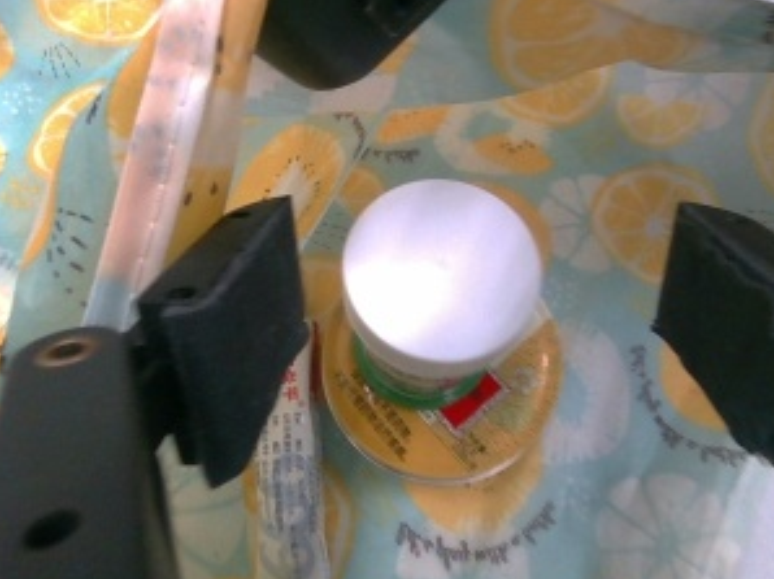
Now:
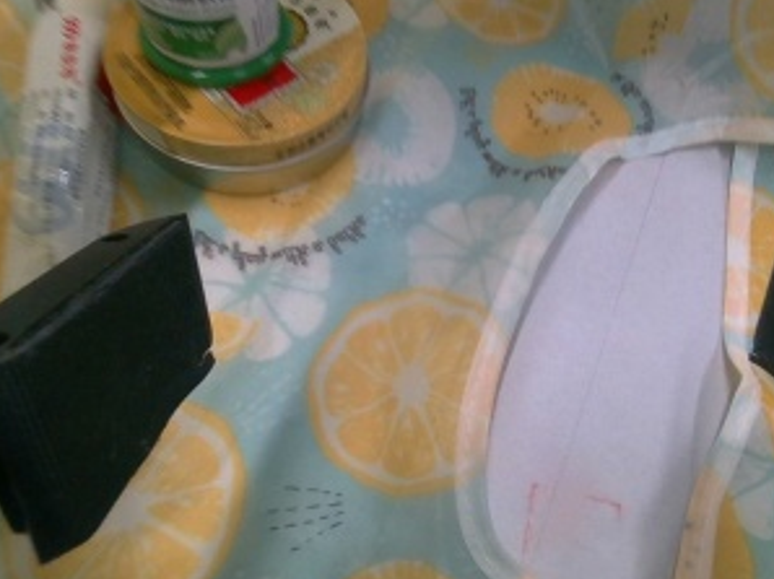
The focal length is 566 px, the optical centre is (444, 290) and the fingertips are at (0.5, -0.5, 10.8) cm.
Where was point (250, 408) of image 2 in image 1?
out of view
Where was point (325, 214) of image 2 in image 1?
[520, 506]
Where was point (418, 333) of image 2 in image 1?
out of view
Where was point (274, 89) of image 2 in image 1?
[482, 404]
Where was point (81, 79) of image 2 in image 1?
[302, 397]
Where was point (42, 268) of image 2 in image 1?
out of view
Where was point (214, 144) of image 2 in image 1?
[435, 475]
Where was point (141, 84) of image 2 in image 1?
[362, 409]
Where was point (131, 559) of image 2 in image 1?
out of view
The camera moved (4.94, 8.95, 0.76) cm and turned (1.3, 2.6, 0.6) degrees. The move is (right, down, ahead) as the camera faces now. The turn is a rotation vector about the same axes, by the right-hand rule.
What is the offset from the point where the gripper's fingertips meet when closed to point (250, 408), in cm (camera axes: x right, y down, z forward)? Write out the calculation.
Same point in image 1: out of view, so can't triangulate
Depth by eye ~ 13.8 cm
Right of the camera = (x - centre x) * depth / focal length = (250 - 444) * 13.8 / 566 = -4.7 cm
Down from the camera = (y - centre y) * depth / focal length = (408 - 290) * 13.8 / 566 = 2.9 cm
Offset = (right, down, depth) - fingertips = (-4.7, 2.9, 13.8) - (0.5, -0.5, 10.8) = (-5.2, 3.4, 3.0) cm
Would the fingertips close on that exact spot? no
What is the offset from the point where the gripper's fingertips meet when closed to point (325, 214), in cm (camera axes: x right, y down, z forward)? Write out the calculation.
Same point in image 1: (520, 506)
Lens distortion: small
Corrected for the turn = (520, 506) rotated by (-1.3, -2.6, -0.6) degrees = (497, 519)
Disparity in y = 519 - 214 = 305 px
Pixels from centre = 519 - 290 = 229 px
Depth = (focal length * move down - pixels from centre * move ahead) / disparity = (566 * 8.95 - 229 * 0.76) / 305 = (5065.7 - 174.04) / 305 = 4891.66 / 305 = 16.0 cm
Right of the camera = (x - centre x) * depth / focal length = (325 - 444) * 16.0 / 566 = -3.4 cm
Down from the camera = (y - centre y) * depth / focal length = (214 - 290) * 16.0 / 566 = -2.1 cm
Offset = (right, down, depth) - fingertips = (-3.4, -2.1, 16.0) - (0.5, -0.5, 10.8) = (-3.9, -1.6, 5.2) cm
Would the fingertips close on that exact spot? no
